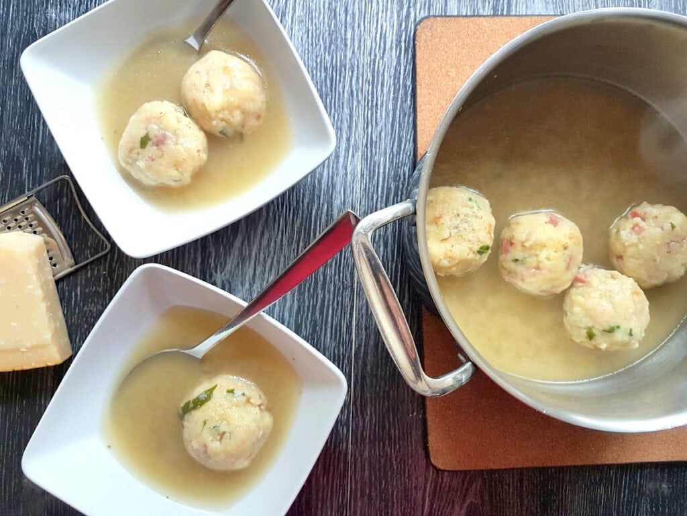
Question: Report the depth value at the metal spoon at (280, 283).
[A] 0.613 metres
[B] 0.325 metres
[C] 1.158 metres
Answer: [A] 0.613 metres

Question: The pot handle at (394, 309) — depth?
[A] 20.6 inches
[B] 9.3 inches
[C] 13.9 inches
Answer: [A] 20.6 inches

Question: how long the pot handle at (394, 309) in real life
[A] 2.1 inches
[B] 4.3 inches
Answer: [B] 4.3 inches

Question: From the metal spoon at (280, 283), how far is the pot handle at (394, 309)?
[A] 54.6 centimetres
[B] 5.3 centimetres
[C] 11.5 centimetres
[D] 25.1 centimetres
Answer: [C] 11.5 centimetres

